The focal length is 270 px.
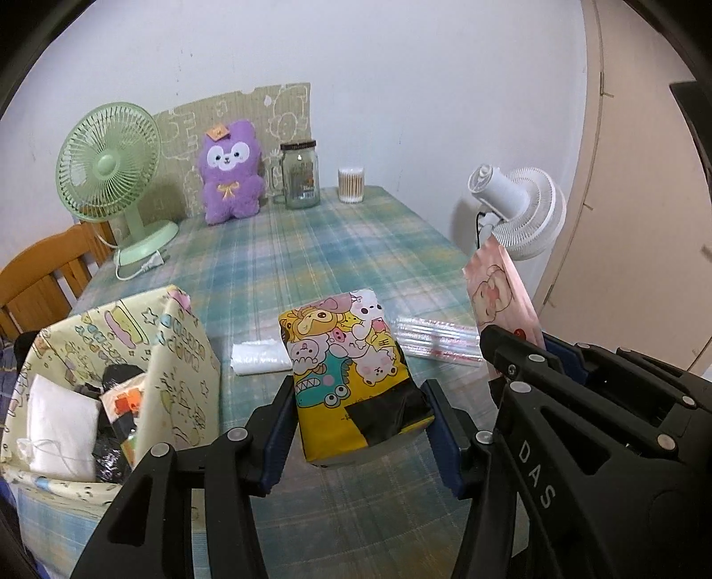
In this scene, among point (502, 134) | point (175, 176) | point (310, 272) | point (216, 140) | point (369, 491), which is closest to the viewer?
point (369, 491)

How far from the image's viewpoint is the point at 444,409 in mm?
89

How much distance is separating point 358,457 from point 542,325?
1433 mm

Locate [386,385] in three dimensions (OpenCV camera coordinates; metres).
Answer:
(0.011, 0.028, 0.103)

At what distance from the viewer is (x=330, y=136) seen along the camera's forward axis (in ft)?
1.797

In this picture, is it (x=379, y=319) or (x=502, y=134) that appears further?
(x=502, y=134)

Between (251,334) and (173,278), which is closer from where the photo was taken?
(251,334)

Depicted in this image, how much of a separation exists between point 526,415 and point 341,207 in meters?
0.536

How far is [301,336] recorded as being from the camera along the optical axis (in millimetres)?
115

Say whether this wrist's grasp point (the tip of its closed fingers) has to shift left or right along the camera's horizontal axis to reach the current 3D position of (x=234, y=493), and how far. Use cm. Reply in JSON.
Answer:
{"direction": "left", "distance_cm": 3.0}

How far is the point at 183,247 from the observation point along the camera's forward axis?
0.427 m

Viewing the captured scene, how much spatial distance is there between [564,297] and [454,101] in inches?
38.46

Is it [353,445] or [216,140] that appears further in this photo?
[216,140]

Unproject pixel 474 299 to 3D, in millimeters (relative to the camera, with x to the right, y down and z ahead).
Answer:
(68, -8, 153)

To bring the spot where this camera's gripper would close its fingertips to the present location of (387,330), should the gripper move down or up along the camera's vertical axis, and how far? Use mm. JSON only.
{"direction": "up", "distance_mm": 27}

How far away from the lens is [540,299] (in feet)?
3.771

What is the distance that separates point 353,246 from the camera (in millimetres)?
400

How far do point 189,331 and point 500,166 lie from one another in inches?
37.18

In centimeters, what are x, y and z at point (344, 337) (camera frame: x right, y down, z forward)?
(-0.6, 1.1, 11.6)

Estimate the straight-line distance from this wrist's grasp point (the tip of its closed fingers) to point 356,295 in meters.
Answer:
0.043

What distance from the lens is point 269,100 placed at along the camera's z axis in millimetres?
445

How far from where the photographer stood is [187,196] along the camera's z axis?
0.517 meters

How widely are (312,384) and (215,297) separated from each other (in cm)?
27.5

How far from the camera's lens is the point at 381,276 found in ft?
1.124

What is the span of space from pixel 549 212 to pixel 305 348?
0.690 metres

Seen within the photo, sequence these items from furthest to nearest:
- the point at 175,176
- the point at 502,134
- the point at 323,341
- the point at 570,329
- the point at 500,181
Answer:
the point at 570,329 → the point at 502,134 → the point at 500,181 → the point at 175,176 → the point at 323,341

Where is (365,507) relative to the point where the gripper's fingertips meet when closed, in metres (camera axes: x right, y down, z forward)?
(0.004, 0.095, 0.019)
